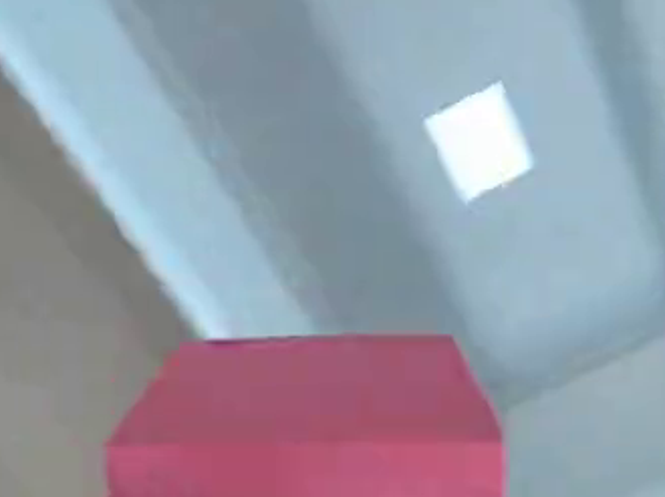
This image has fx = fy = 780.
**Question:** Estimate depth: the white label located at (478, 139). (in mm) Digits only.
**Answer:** 353

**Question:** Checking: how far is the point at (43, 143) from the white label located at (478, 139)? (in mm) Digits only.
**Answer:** 190

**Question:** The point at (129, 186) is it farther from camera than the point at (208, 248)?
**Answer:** no

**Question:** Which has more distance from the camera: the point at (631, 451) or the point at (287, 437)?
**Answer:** point at (631, 451)

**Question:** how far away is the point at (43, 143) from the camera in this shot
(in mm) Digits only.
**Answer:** 340

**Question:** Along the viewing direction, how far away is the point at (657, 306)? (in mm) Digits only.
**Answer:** 400

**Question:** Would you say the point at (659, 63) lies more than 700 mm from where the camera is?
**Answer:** no

